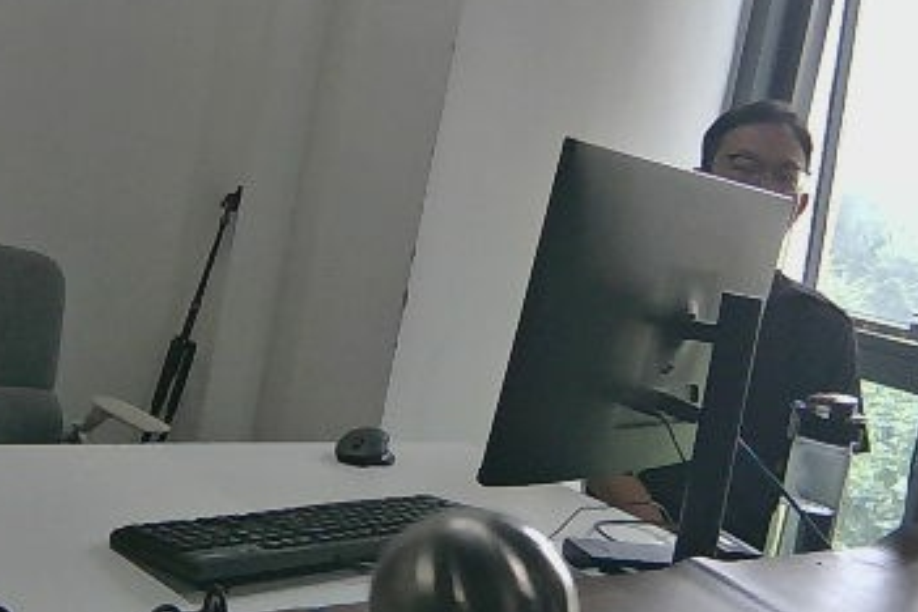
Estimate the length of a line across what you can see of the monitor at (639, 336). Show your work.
True size ≈ 31.1 cm
Opposite edges: (604, 473), (682, 172)
Size in the image = √((682 − 604)² + (473 − 172)²) = 311 px
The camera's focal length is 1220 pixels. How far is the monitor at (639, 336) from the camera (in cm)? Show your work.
Depth = focal length × true size / size in the image = 1220 × 31.1 / 311 = 122.0 cm
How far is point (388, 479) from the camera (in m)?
1.55
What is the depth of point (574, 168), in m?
1.05
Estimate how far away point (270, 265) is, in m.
2.69
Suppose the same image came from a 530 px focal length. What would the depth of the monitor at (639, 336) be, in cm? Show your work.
Depth = focal length × true size / size in the image = 530 × 31.1 / 311 = 53.0 cm
